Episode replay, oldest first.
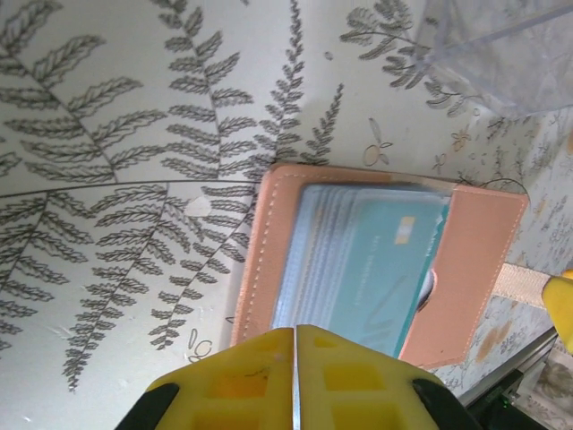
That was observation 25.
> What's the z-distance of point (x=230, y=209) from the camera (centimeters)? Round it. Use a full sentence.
The distance from the camera to point (x=230, y=209) is 10 centimetres.
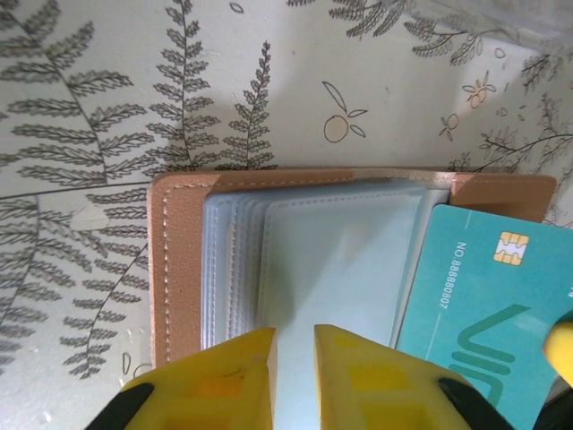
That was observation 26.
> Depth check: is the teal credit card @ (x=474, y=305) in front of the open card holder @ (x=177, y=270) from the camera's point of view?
no
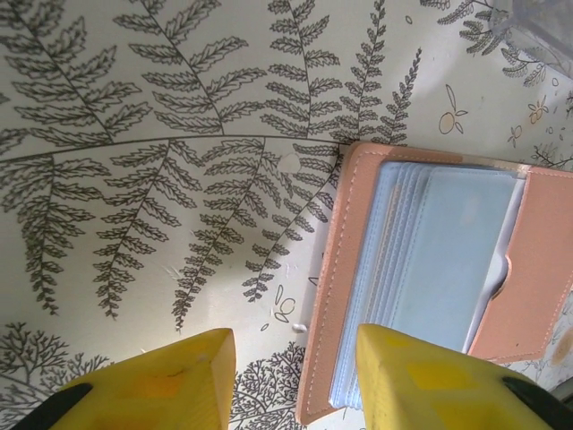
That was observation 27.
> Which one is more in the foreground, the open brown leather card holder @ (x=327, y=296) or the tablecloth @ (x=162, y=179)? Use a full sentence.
In the depth comparison of the open brown leather card holder @ (x=327, y=296) and the tablecloth @ (x=162, y=179), the closer one is the tablecloth.
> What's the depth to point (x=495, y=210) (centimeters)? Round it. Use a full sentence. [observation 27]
The z-distance from the camera to point (x=495, y=210) is 13 centimetres.
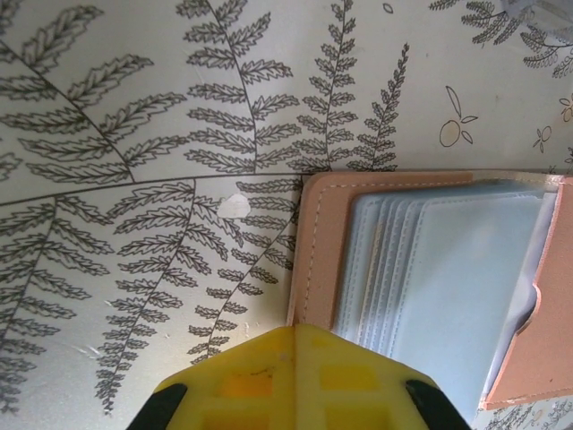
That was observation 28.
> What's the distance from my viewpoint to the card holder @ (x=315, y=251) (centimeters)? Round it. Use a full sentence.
Relative to the camera, the card holder @ (x=315, y=251) sits at a depth of 9 centimetres.
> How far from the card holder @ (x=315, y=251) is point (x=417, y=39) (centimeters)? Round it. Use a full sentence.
The vector from point (x=417, y=39) to the card holder @ (x=315, y=251) has a length of 6 centimetres.
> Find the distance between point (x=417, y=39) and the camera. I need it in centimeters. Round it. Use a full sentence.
Measured from the camera, point (x=417, y=39) is 9 centimetres away.
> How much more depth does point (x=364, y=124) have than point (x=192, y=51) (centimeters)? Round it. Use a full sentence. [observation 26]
The depth gap between point (x=192, y=51) and the farther point (x=364, y=124) is 3 centimetres.
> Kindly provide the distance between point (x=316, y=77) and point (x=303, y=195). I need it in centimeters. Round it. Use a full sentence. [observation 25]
The distance from point (x=316, y=77) to point (x=303, y=195) is 3 centimetres.
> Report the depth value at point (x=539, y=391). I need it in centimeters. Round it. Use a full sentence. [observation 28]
The camera is separated from point (x=539, y=391) by 16 centimetres.
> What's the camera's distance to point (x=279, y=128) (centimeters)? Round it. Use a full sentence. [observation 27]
Point (x=279, y=128) sits 9 centimetres from the camera.
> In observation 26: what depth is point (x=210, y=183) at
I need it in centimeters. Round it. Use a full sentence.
The distance between the lens and point (x=210, y=183) is 8 centimetres.
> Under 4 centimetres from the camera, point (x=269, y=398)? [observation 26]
no
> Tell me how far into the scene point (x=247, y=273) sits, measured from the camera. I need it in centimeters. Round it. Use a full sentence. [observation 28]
Point (x=247, y=273) lies at roughly 8 centimetres from the camera.
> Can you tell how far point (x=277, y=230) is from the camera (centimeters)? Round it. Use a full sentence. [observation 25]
Along the camera's viewing axis, point (x=277, y=230) is 10 centimetres out.
